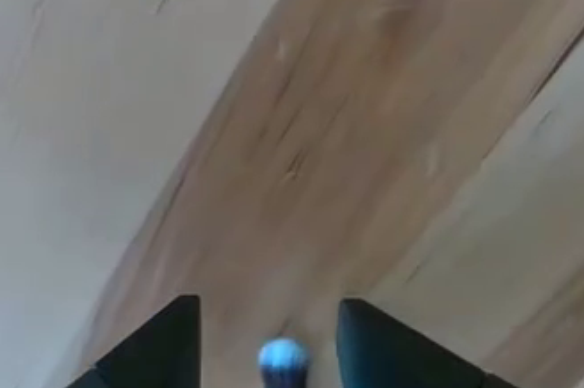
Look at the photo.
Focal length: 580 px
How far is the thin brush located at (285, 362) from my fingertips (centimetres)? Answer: Roughly 0.8 centimetres
